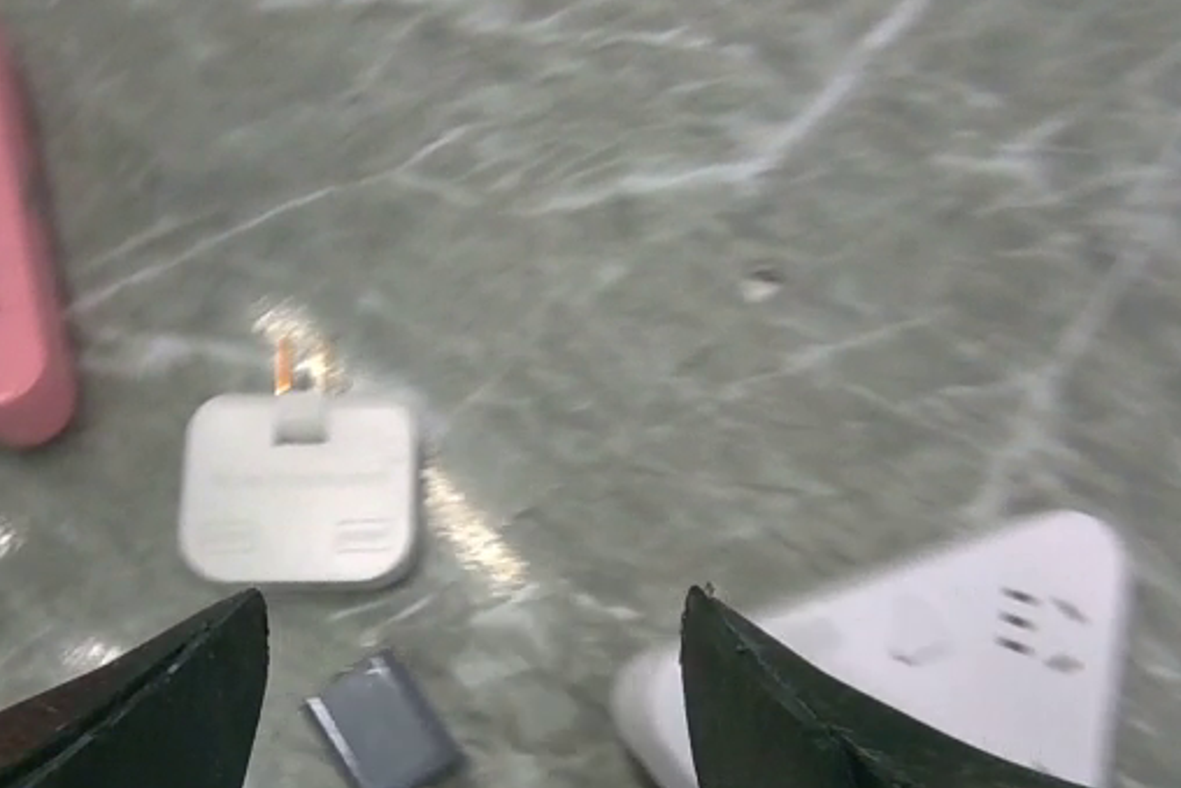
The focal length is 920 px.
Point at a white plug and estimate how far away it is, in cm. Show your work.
Position in the image: (301, 489)
Endpoints: (185, 485), (417, 491)
Size in the image = √((417 - 185)² + (491 - 485)²) = 232 px
Real size ≈ 6.5 cm
Depth = focal length · real size / size in the image = 920 · 6.5 / 232 = 25.8 cm
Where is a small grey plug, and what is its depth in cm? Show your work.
Position in the image: (384, 733)
Endpoints: (352, 784), (442, 726)
Size in the image = √((442 - 352)² + (784 - 726)²) = 107 px
Real size ≈ 2.6 cm
Depth = focal length · real size / size in the image = 920 · 2.6 / 107 = 22.4 cm
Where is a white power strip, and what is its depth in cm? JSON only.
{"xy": [949, 647], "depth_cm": 21.9}
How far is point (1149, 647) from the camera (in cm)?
25.6
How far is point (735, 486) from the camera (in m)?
0.269
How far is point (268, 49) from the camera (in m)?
0.308
